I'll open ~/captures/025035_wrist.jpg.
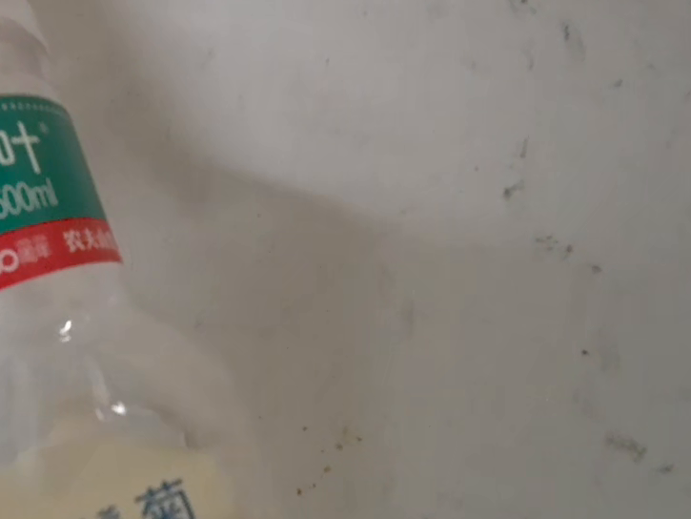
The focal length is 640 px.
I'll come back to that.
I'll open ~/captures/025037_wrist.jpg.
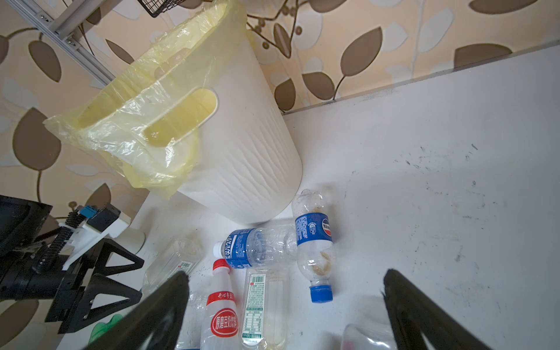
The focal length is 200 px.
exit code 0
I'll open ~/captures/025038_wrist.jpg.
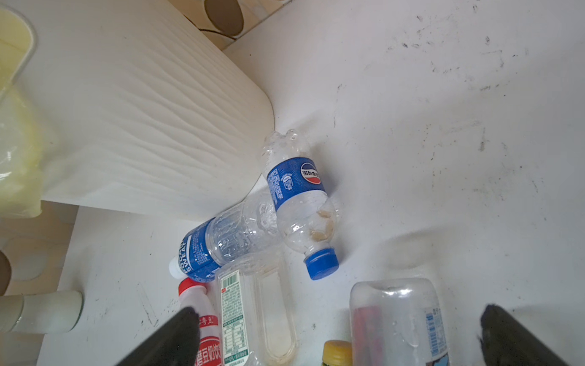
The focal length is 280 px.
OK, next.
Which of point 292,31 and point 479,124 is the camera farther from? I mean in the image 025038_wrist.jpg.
point 292,31
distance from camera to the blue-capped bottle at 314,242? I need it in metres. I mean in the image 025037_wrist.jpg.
0.291m
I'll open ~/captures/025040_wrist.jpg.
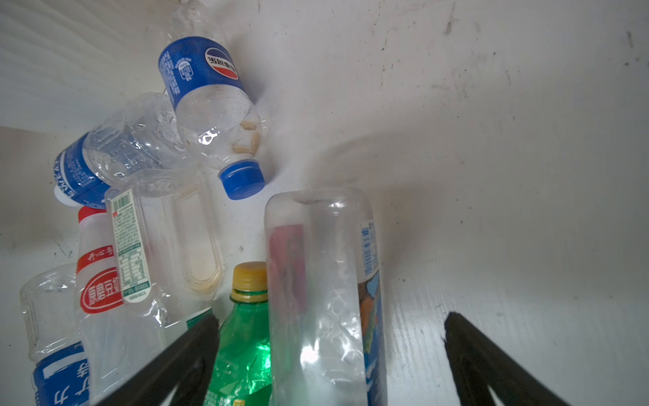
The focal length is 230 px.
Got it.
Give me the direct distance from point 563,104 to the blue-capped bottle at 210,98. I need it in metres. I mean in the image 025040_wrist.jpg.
0.236m
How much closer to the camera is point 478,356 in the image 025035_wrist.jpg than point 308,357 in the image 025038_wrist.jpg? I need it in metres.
0.129m
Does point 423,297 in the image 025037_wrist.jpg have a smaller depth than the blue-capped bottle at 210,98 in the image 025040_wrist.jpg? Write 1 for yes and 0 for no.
1
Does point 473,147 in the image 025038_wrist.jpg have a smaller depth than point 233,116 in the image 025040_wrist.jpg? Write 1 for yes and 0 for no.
0
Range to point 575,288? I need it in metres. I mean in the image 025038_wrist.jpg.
0.178m
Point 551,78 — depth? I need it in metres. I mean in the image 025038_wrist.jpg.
0.218m
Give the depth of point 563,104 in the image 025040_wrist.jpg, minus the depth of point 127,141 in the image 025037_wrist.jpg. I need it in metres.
-0.061m
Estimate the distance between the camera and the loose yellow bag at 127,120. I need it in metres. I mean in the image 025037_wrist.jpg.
0.193m
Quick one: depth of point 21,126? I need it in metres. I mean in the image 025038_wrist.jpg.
0.227m
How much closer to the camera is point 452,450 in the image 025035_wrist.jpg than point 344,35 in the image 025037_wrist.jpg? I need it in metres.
0.271m
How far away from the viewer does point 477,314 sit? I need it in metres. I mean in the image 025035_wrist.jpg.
0.166m
